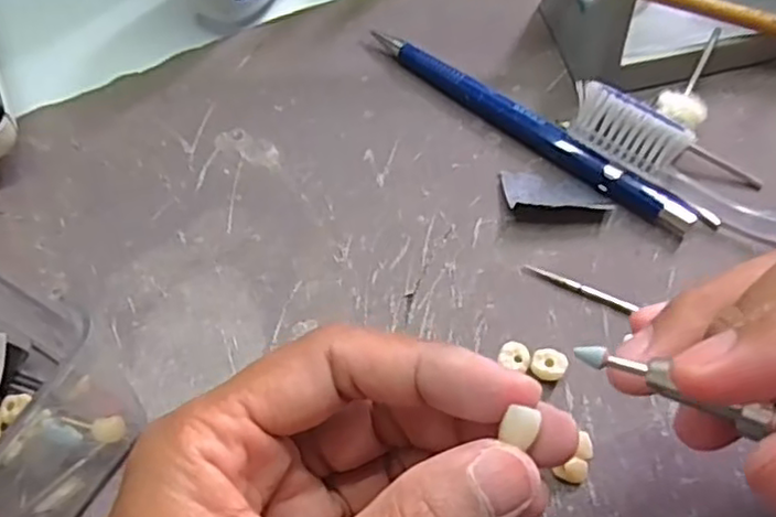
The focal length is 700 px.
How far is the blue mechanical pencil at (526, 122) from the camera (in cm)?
24.5
